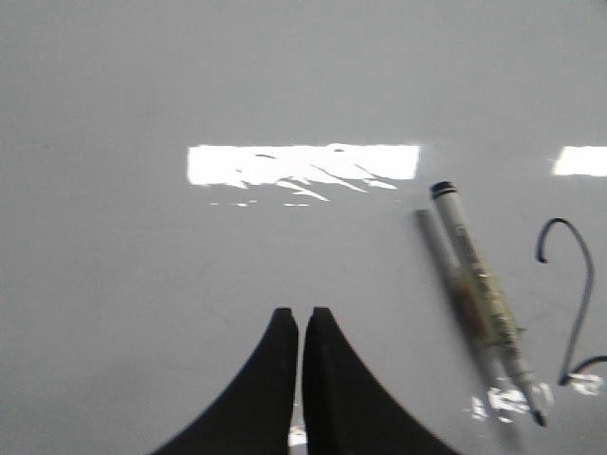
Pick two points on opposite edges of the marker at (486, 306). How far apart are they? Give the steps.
Actual span ≈ 1.8 cm
Edges: (475, 311), (505, 299)
Span in pixels = √((505 - 475)² + (311 - 299)²) = 32 px
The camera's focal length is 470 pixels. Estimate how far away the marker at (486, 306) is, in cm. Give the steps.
Depth = focal length · actual span / span in pixels = 470 · 1.8 / 32 = 26.4 cm
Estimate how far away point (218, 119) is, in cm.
28.3
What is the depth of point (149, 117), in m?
0.271
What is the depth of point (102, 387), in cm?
21.4
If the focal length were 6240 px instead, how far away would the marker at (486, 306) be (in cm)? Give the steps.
Depth = focal length · actual span / span in pixels = 6240 · 1.8 / 32 = 351.0 cm
